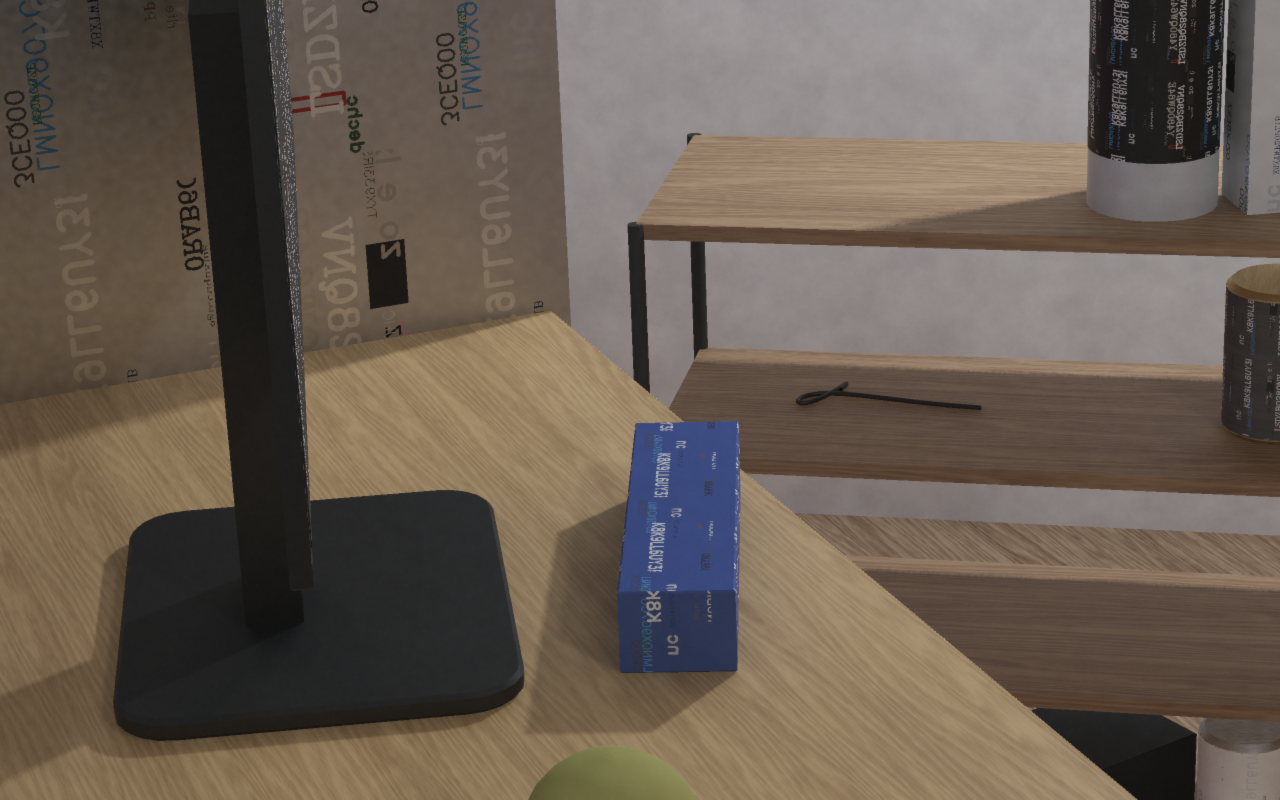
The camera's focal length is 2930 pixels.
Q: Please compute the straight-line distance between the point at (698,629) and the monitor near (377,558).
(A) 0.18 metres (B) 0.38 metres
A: A
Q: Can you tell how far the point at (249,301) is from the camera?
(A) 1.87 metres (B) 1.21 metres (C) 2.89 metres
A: B
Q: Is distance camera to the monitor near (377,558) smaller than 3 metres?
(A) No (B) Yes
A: B
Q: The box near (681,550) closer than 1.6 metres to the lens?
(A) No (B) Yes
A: B
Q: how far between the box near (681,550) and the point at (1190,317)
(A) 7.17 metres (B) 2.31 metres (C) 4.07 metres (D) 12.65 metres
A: B
